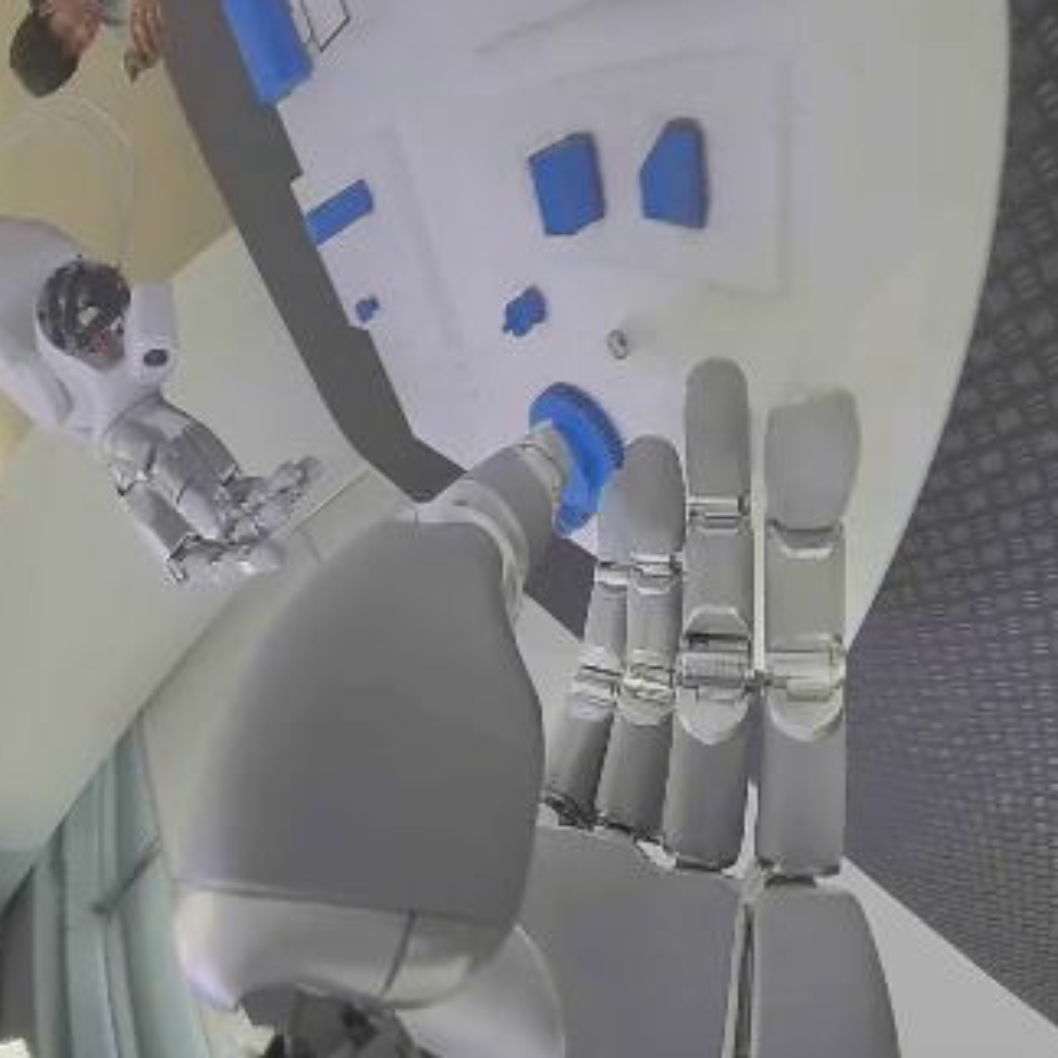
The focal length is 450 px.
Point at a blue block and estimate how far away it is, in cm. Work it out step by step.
Pixel: (566, 181)
Opposite edges: (559, 141), (577, 231)
Span in pixels = sqrt((577 - 559)**2 + (231 - 141)**2) = 92 px
True span ~ 2.2 cm
Depth = focal length * true span / span in pixels = 450 * 2.2 / 92 = 10.8 cm
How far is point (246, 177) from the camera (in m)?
0.375
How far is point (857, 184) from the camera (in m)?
0.068
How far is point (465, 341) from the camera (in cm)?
24.0
